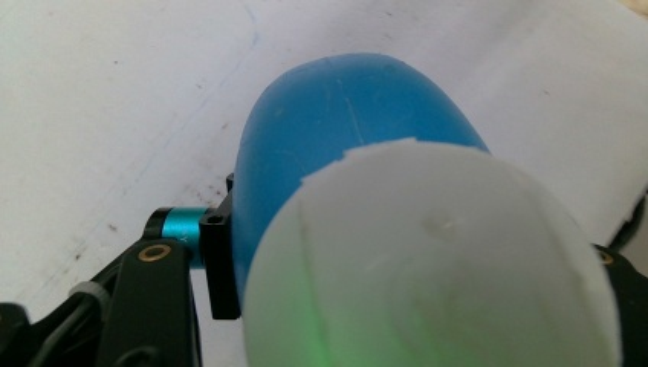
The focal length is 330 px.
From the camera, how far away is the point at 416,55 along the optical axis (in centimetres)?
26.2

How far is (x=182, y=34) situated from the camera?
268 mm

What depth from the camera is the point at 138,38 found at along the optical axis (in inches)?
10.53

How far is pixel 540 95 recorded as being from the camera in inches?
10.07

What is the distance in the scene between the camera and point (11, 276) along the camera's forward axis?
9.47 inches

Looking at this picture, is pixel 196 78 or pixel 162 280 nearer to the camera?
pixel 162 280

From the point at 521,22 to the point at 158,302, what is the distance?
317 millimetres

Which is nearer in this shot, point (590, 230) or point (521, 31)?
point (590, 230)

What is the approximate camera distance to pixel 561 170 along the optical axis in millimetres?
247

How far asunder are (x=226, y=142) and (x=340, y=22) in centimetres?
13.3

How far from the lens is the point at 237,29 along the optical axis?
0.268 metres

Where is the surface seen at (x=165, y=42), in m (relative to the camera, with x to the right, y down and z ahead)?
(-0.128, -0.115, 0.267)

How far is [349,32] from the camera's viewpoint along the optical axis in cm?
26.6

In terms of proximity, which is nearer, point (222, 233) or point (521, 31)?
point (222, 233)

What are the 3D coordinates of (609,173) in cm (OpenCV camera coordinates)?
(21.3, -0.8, 24.6)

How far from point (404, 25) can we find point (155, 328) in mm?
274

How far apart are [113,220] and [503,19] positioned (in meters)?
0.343

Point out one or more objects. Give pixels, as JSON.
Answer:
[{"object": "white cap", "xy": [427, 259]}]
